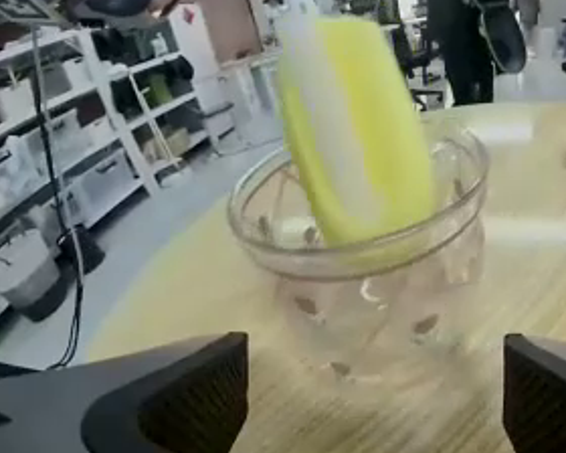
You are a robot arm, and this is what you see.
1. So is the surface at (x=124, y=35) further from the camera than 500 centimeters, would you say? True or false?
False.
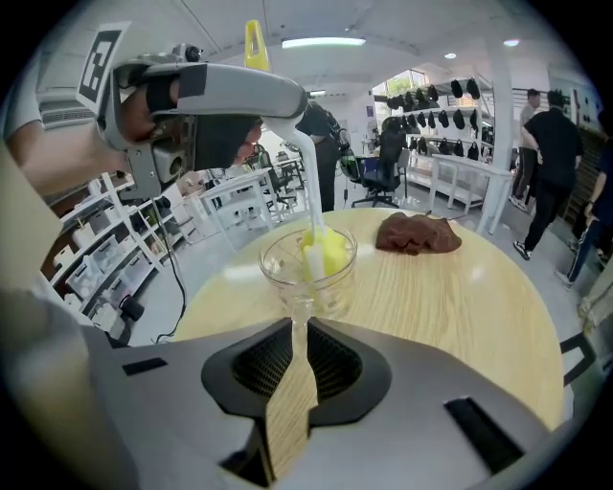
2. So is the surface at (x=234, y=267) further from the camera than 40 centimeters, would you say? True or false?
False.
